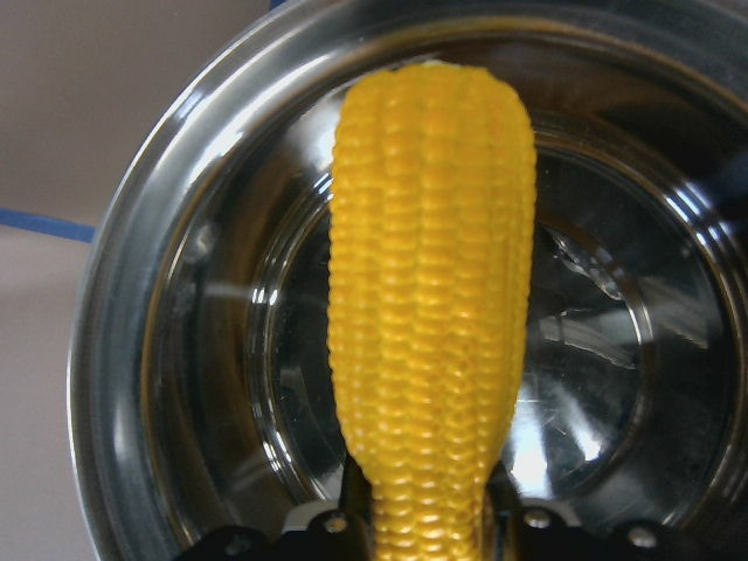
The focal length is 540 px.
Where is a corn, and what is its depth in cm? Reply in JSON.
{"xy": [431, 292], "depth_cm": 12.7}
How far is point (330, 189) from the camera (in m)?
0.21
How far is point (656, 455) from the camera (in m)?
0.21
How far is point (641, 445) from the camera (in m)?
0.21
